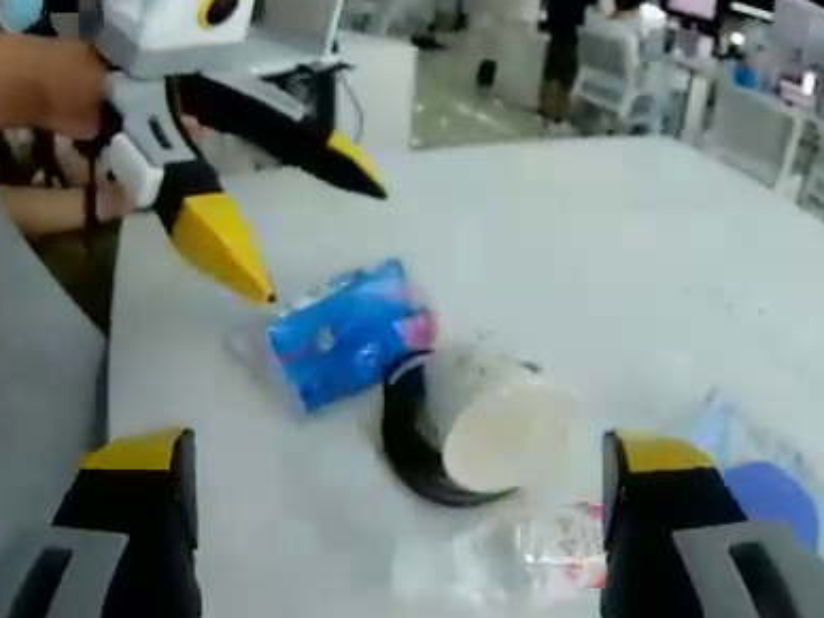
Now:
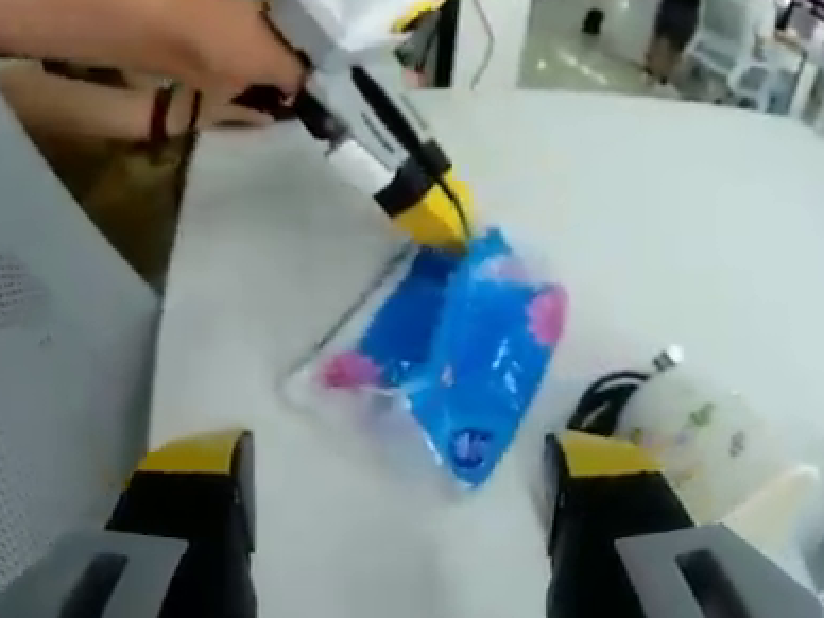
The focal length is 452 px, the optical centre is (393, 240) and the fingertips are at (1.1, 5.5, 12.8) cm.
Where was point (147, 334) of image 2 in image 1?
[100, 366]
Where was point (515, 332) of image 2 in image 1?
[385, 339]
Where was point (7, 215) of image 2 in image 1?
out of view
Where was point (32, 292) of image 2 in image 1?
[16, 344]
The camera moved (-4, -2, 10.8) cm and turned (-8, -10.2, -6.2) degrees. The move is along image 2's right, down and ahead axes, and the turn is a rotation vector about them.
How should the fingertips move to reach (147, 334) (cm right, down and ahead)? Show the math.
In image 1: (100, 366)
Lens distortion: too large to triangulate
Depth by eye ≈ 22.9 cm
Right of the camera ≈ -14.2 cm
Down from the camera ≈ 5.4 cm
Offset = (right, down, depth) − fingertips = (-14.2, 5.4, 22.9) − (1.1, 5.5, 12.8) = (-15.3, -0.1, 10.1) cm
Would the fingertips close on that exact spot? no
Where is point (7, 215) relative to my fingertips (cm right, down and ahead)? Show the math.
In image 1: out of view, so can't triangulate
Depth by eye ≈ 15.0 cm
Right of the camera ≈ -17.7 cm
Down from the camera ≈ -1.1 cm
Offset = (right, down, depth) − fingertips = (-17.7, -1.1, 15.0) − (1.1, 5.5, 12.8) = (-18.8, -6.6, 2.2) cm
Would the fingertips close on that exact spot? no
